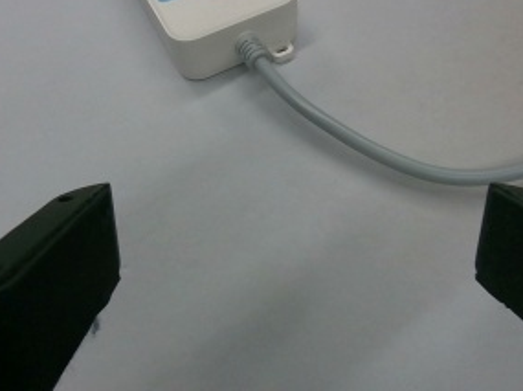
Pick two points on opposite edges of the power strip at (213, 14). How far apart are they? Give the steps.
Physical span: about 7.5 cm
Opposite edges: (149, 14), (296, 14)
Span in pixels = 296 - 149 = 147 px
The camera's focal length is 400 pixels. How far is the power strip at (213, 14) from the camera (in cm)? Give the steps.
Distance from the camera = focal length * physical span / span in pixels = 400 * 7.5 / 147 = 20.4 cm
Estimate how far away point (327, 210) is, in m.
0.174
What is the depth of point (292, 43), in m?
0.220
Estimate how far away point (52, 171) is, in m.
0.191
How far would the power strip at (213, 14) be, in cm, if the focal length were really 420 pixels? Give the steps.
Distance from the camera = focal length * physical span / span in pixels = 420 * 7.5 / 147 = 21.4 cm
